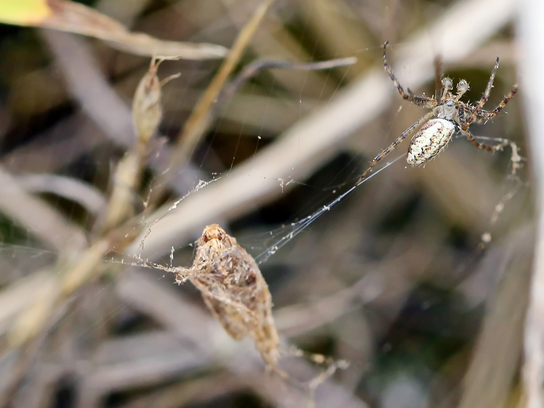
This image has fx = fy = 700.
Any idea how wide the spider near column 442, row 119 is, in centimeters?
1.0 centimeters
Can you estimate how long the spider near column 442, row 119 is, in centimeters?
1.6 centimeters
